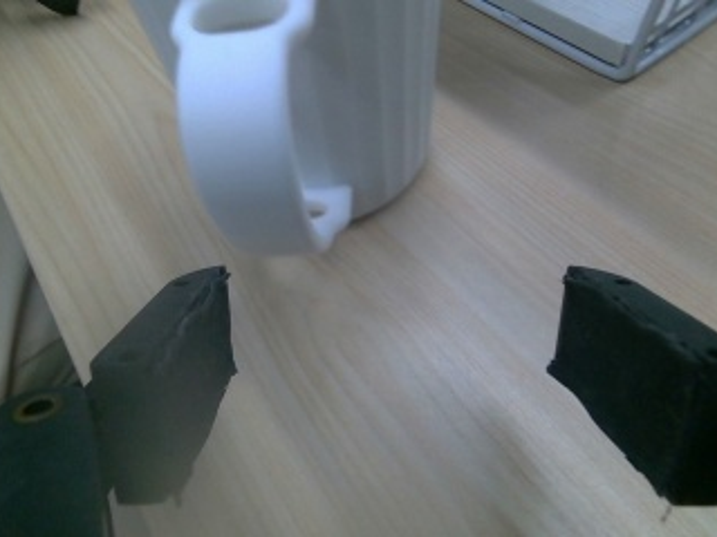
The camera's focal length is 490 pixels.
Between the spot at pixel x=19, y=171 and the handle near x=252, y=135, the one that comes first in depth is the handle near x=252, y=135.
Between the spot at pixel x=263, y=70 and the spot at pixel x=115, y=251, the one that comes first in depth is the spot at pixel x=263, y=70.
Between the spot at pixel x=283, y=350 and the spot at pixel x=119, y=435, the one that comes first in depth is the spot at pixel x=119, y=435.
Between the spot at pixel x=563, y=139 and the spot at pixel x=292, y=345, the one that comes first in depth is the spot at pixel x=292, y=345.
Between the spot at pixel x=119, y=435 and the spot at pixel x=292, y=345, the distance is 8.7 cm.
